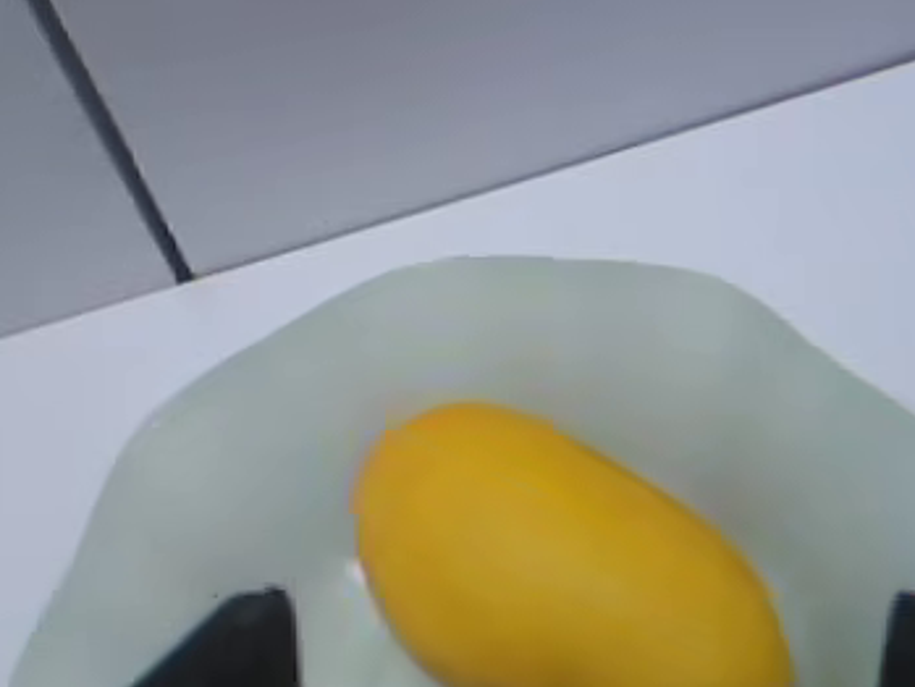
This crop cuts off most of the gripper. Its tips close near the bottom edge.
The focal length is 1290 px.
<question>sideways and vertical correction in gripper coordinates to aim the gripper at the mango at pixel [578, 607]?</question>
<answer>0.2 centimetres right and 6.7 centimetres down</answer>
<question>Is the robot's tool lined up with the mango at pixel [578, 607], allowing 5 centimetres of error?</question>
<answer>no</answer>
